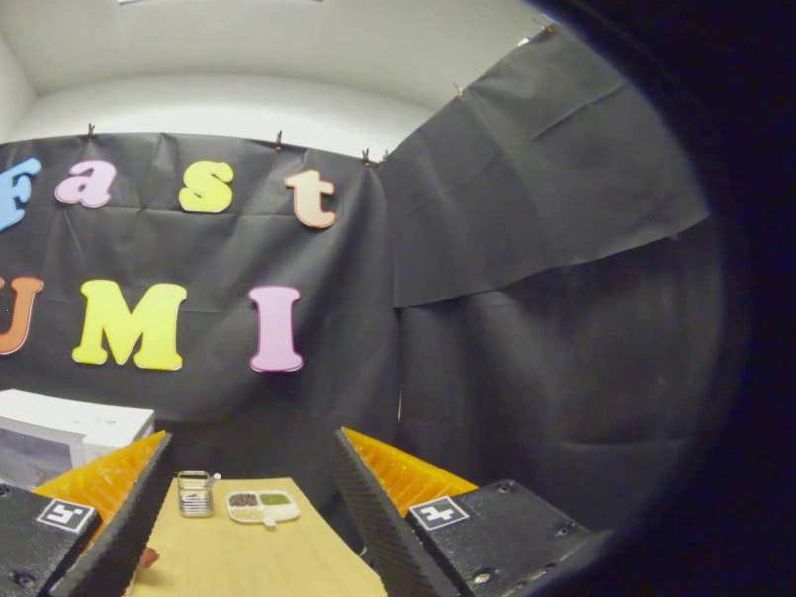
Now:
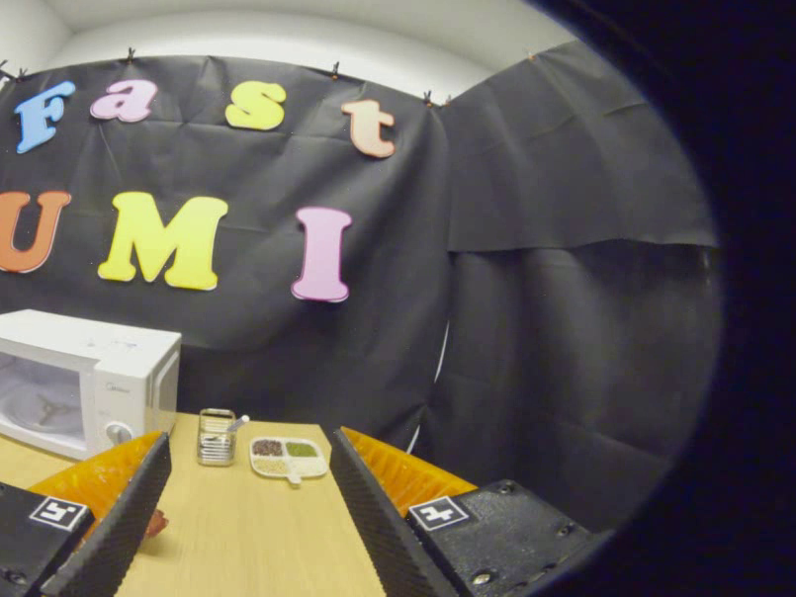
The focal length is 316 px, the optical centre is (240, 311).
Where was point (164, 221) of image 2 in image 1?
[130, 308]
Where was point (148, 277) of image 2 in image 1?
[119, 360]
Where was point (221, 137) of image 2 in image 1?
[177, 222]
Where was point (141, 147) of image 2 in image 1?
[104, 234]
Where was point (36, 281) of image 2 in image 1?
[15, 363]
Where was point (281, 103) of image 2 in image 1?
[229, 183]
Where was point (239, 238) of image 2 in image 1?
[199, 320]
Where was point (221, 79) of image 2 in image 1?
[174, 159]
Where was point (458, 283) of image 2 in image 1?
[406, 336]
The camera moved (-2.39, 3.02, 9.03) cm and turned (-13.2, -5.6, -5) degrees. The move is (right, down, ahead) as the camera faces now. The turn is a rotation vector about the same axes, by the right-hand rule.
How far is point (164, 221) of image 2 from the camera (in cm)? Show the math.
Same point in image 1: (130, 308)
Lens distortion: too large to triangulate
Estimated depth ~ 86.5 cm
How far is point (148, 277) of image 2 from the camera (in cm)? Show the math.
Same point in image 1: (119, 360)
Lens distortion: too large to triangulate
Estimated depth ~ 87.3 cm
